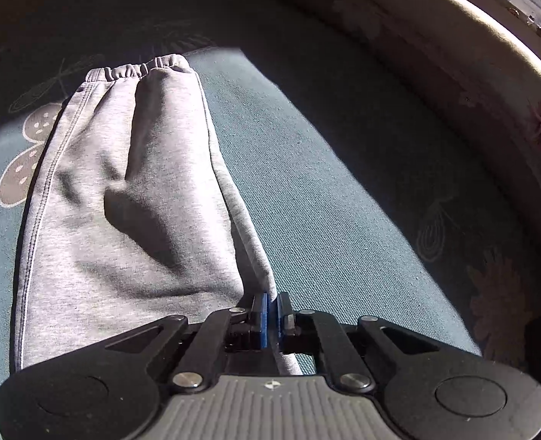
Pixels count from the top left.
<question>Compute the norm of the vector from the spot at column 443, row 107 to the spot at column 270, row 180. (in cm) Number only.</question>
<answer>34.1</answer>
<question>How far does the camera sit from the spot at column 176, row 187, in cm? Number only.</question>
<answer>16.2</answer>
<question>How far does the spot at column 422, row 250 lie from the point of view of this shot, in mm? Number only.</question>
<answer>219</answer>
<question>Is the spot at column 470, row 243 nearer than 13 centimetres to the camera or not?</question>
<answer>No.</answer>
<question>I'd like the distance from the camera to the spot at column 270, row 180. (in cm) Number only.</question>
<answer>21.6</answer>
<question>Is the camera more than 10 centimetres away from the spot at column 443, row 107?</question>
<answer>Yes.</answer>
